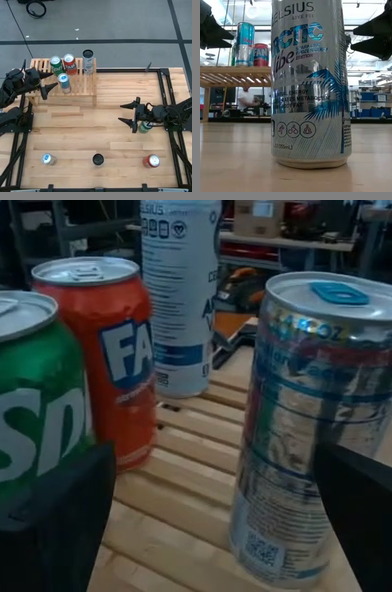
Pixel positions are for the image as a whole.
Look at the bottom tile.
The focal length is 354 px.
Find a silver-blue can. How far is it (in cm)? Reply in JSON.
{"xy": [328, 422], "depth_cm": 11.3}
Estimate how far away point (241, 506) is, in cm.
15.7
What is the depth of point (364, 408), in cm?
10.9
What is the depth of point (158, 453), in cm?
24.7
